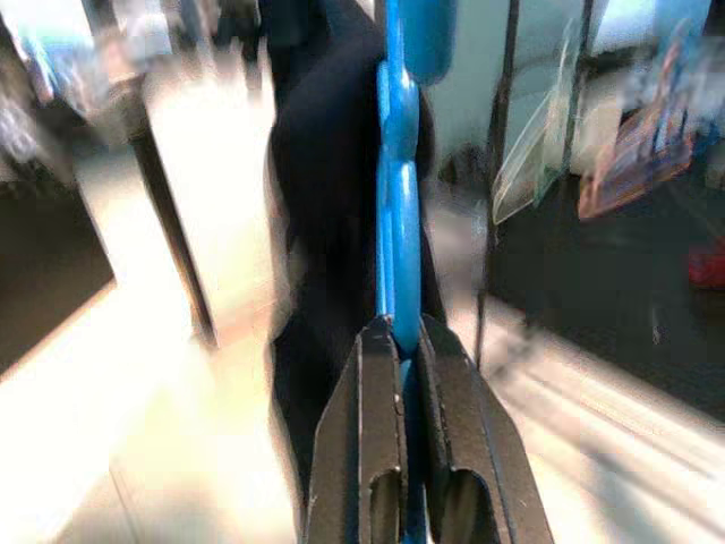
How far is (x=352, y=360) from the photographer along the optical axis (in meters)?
0.085

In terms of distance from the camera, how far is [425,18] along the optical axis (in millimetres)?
91

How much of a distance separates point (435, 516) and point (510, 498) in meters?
0.014

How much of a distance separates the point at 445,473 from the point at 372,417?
14 millimetres

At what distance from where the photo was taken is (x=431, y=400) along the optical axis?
0.076 meters

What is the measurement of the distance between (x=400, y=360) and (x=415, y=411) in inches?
0.43

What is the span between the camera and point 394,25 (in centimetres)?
9.7

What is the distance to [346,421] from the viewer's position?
0.076 m

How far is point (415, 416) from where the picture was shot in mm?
81

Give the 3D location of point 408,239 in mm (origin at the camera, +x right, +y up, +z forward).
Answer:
(9, 6, 91)

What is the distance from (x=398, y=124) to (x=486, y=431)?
63mm

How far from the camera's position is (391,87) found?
0.320 ft

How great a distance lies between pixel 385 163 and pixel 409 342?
0.040 metres

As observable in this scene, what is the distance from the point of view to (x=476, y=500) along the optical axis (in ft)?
0.217

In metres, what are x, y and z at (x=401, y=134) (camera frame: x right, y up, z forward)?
(0.009, 0.029, 0.098)

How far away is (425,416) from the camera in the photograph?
0.253 ft

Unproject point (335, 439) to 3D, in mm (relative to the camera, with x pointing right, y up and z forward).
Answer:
(-4, -28, 74)
